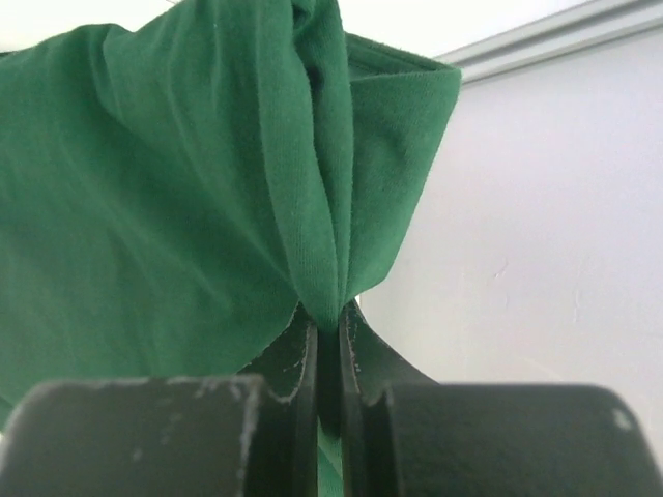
(1) how far away is the spot at pixel <418, 145> from the camera in this shot
I need it in inches. Answer in JSON.
Solution: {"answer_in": 5.4}
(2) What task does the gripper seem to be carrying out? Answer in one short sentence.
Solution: It seems to be picking up or handling a piece of green fabric.
(3) I need to know which is nearer the camera, the spot at pixel <472, 246> or the dark green t-shirt near <155, 207>. Answer in JSON.
Solution: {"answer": "dark green t-shirt near <155, 207>"}
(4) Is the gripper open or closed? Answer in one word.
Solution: Closed
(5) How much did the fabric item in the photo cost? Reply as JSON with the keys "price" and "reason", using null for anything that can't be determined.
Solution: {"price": null, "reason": "The photo does not show what the item cost."}
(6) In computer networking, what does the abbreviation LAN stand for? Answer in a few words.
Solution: Local area network
(7) What's the as-the-crow-flies distance from the dark green t-shirt near <155, 207> to the spot at pixel <398, 298> in inches? Answer in JSON.
Solution: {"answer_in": 13.8}
